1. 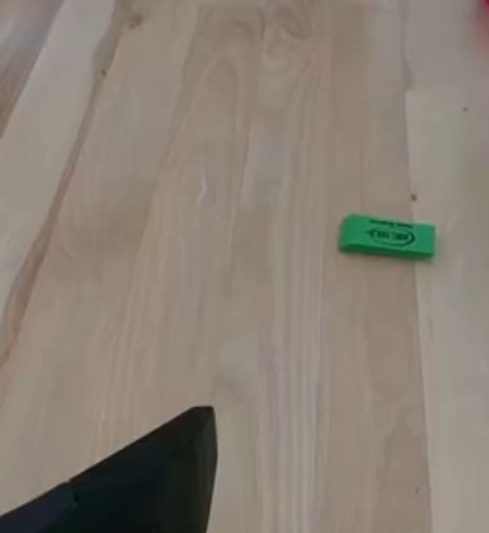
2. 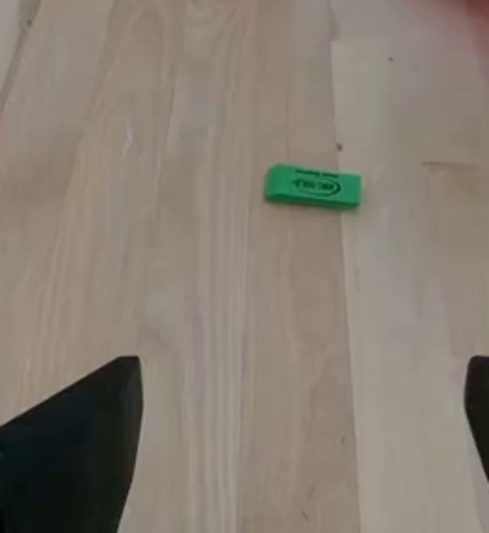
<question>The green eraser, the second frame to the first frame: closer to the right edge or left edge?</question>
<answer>right edge</answer>
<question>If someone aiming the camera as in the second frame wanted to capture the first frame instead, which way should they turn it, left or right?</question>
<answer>left</answer>
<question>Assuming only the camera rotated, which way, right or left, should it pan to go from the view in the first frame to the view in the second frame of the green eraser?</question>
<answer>right</answer>
